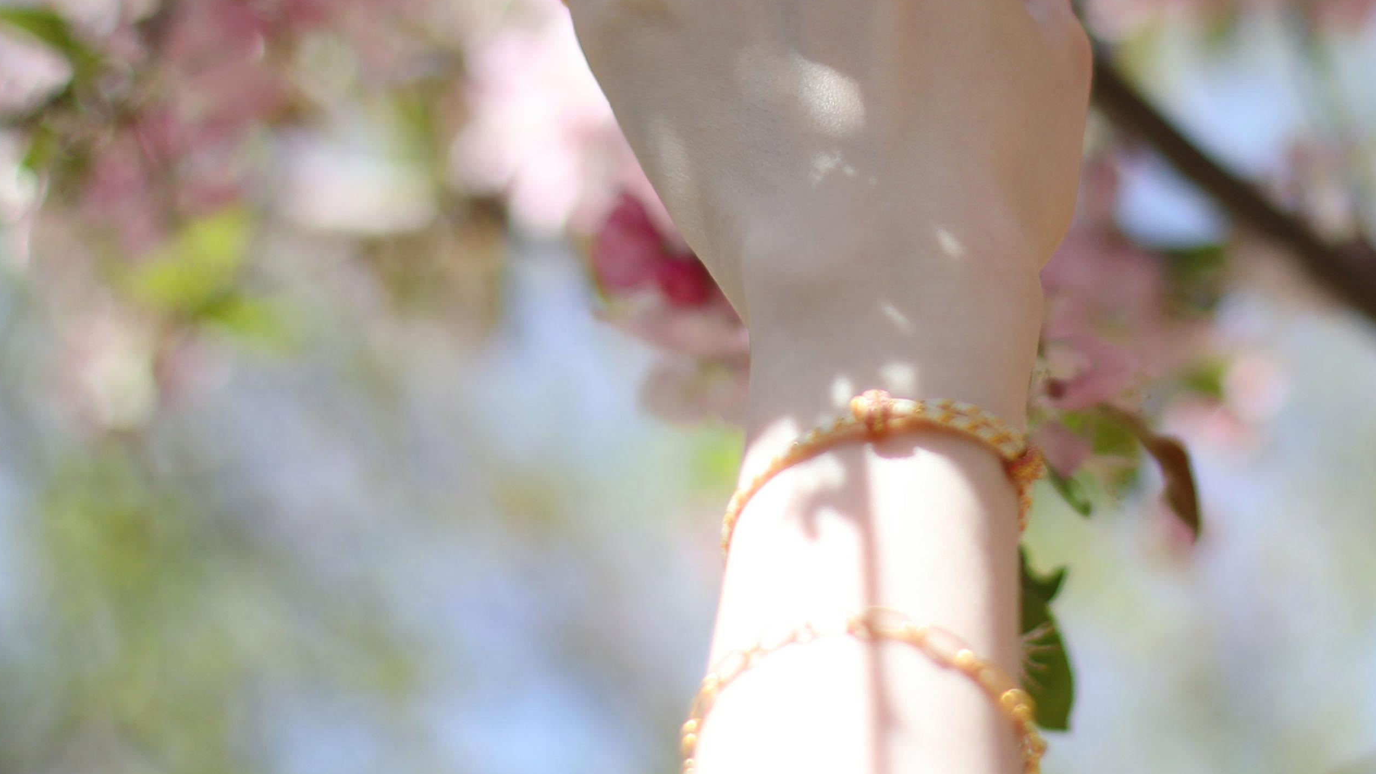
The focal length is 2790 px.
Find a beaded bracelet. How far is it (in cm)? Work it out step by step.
Pixel: (884, 635)
Edges: (701, 682), (1026, 690)
Span in the image = √((1026 − 701)² + (690 − 682)²) = 325 px
True span ≈ 6.0 cm
Distance from the camera = focal length × true span ÷ span in the image = 2790 × 6.0 ÷ 325 = 51.5 cm
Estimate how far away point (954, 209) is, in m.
0.556
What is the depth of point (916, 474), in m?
0.527
